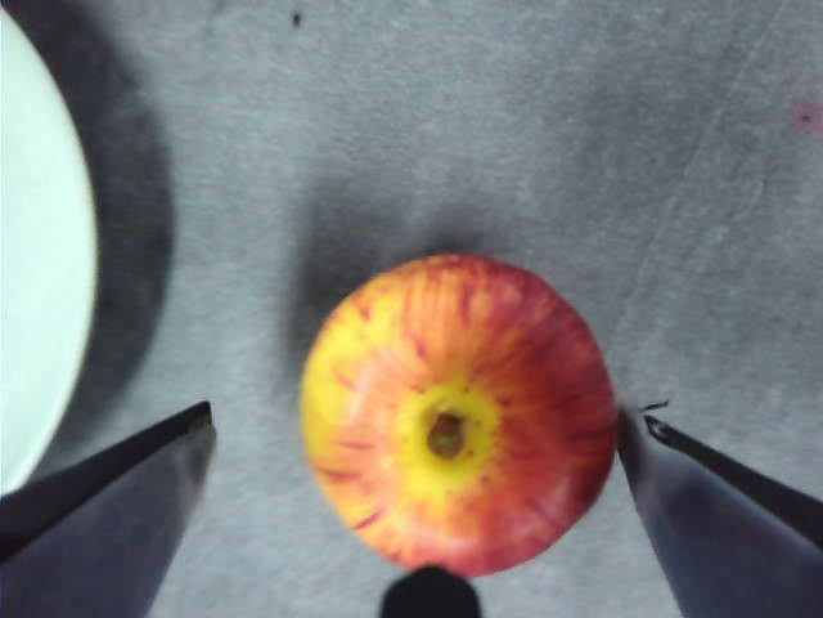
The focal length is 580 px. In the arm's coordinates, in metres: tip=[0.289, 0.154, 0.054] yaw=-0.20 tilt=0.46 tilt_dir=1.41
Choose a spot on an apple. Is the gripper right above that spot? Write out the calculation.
Apple: pixel (455, 412)
Going straight down, the gripper lands at: (421, 419)
Offset right in the picture ≈ 0.007 m
Offset up in the picture ≈ 0.002 m
Picture right, in the arm's axes = (cos(yaw), sin(yaw)) = (cos(-0.20), sin(-0.20)) = (0.980, -0.199)
Picture up, in the arm's axes = (-sin(yaw), cos(yaw)) = (0.199, 0.980)
Move = offset right × picture right + offset up × picture up = 0.007 × (0.980, -0.199) + 0.002 × (0.199, 0.980) = (0.007, 0.001) m
New position = tip + move = (0.289, 0.154) + (0.007, 0.001) = (0.296, 0.155) m
Distance to move = √(0.007² + 0.001²) = 0.007 m
Lined up (within 0.02 m)? 0.007 < 0.02, so yes
